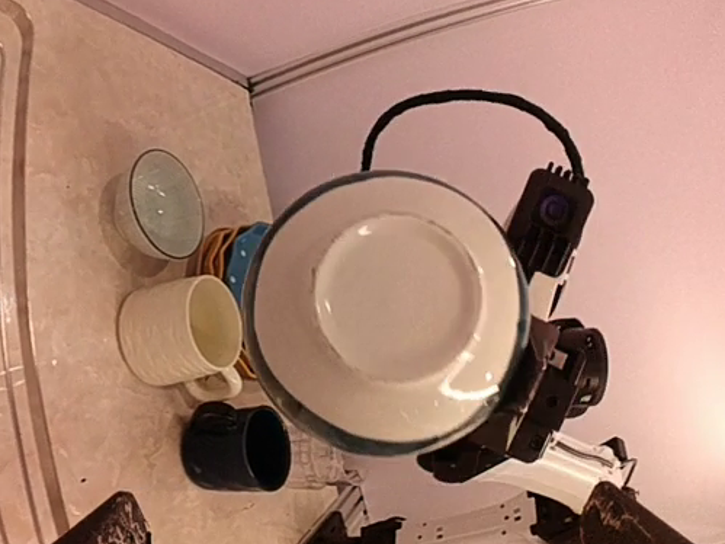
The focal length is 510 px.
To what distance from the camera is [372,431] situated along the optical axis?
0.150m

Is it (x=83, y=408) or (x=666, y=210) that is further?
(x=666, y=210)

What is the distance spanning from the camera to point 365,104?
33.41 inches

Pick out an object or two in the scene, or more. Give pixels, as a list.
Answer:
- loose black cable [471, 96]

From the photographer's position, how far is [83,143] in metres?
0.446

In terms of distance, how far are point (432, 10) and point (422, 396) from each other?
787 millimetres

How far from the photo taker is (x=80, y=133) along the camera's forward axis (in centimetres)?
44.2

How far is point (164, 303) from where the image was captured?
436 millimetres

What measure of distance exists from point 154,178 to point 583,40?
0.686m

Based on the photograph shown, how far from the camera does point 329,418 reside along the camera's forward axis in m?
0.151

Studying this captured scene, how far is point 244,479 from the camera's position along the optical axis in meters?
0.459

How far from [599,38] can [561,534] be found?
731mm

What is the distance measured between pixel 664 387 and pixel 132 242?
78.2cm

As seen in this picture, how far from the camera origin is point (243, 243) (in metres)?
0.591

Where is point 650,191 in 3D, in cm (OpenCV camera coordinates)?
(45.2, -12.6, 71.5)

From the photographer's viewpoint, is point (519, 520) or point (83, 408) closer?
point (83, 408)

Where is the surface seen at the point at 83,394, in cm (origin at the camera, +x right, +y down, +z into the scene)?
(-23.8, 10.6, 38.7)

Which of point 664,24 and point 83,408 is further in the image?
point 664,24
